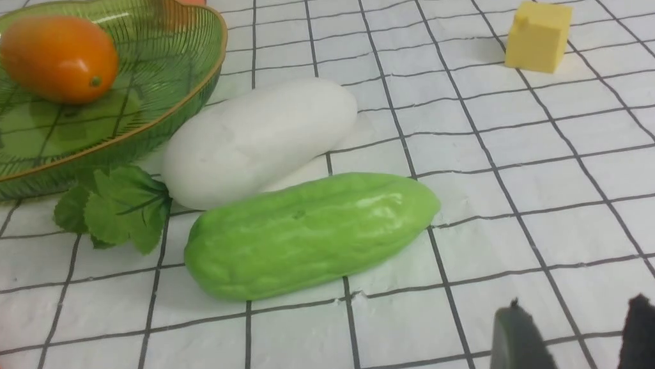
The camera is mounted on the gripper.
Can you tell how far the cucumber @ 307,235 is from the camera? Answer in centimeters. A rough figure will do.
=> 26 cm
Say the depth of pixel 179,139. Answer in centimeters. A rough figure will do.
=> 32 cm
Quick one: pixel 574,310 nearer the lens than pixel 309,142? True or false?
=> true
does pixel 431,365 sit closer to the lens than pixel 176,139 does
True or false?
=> true
